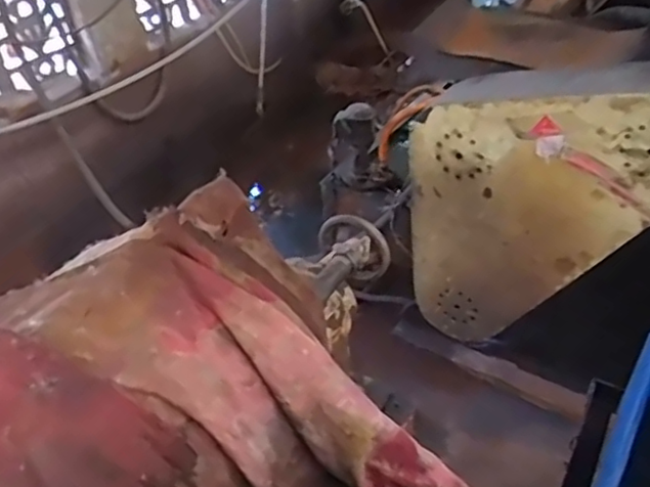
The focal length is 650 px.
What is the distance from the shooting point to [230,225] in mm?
651

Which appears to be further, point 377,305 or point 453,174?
point 377,305

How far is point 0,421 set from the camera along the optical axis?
449mm

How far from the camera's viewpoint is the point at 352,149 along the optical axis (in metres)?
2.249

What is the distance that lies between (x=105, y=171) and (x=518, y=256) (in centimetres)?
172.2

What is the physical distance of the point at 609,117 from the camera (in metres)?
1.203

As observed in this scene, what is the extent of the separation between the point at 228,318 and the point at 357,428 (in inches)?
6.11

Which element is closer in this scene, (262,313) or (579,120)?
(262,313)

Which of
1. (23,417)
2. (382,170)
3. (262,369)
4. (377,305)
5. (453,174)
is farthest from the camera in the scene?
(382,170)

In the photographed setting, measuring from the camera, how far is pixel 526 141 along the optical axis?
1.312 meters

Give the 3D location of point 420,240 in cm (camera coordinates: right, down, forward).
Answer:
(24.2, -0.6, 164.2)

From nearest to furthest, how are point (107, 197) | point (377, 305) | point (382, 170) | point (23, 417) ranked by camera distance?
point (23, 417) < point (377, 305) < point (382, 170) < point (107, 197)

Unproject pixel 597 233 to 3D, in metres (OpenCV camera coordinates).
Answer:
(0.573, -0.020, 1.345)

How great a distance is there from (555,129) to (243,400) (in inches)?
37.00

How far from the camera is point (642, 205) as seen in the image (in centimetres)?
126.4

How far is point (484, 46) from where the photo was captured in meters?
1.596

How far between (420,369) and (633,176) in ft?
2.941

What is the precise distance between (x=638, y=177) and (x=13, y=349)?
3.774 ft

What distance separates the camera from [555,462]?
1643 mm

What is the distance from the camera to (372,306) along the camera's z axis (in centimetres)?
206.7

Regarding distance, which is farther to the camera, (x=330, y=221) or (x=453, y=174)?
(x=453, y=174)

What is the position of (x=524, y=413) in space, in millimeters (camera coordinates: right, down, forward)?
(534, 456, 1719)

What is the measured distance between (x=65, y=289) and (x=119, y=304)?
44mm
